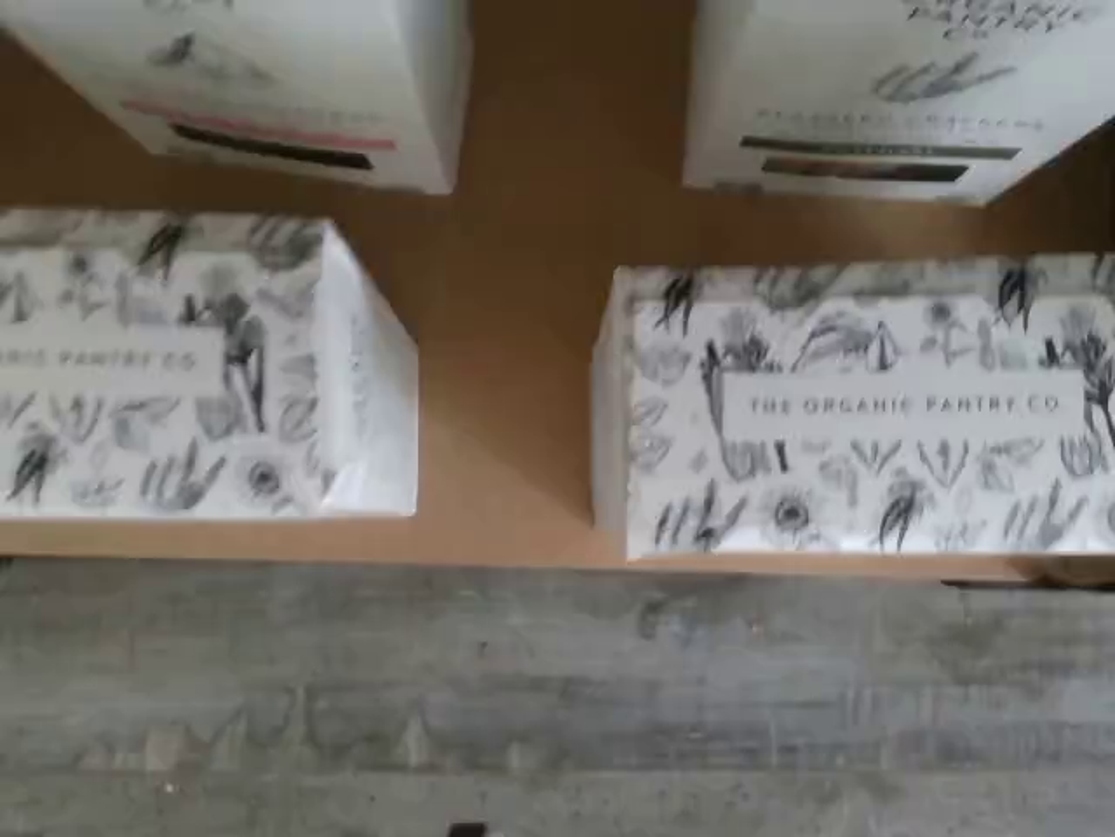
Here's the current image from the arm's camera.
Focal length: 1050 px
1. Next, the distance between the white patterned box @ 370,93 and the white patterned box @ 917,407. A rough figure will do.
19cm
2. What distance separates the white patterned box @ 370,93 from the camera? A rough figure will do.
31cm
